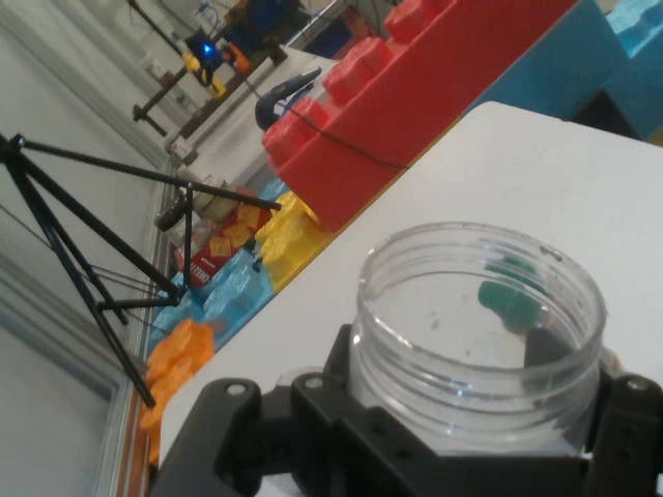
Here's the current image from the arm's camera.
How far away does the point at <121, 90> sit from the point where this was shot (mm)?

2827 millimeters

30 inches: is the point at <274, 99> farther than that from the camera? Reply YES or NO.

YES

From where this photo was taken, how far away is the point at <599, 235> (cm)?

47.7 centimeters

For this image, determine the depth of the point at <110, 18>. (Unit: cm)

373.6 centimeters

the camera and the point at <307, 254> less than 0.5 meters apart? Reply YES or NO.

NO

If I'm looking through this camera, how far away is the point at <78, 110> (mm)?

2191 millimeters

